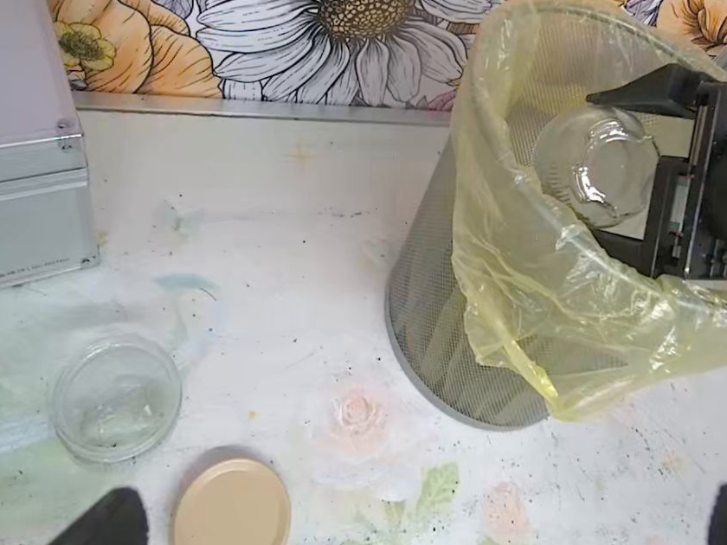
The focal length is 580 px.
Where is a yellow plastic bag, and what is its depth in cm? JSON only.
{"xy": [596, 330], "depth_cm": 30.7}
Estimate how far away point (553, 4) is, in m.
0.463
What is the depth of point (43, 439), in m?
0.413
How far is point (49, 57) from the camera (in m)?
0.406
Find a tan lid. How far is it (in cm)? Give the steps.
Pixel: (233, 515)
Endpoints: (173, 527), (289, 527)
Size in pixels = 289 − 173 = 116 px
Actual size ≈ 7.8 cm
Depth = focal length × actual size / size in pixels = 580 × 7.8 / 116 = 39.0 cm
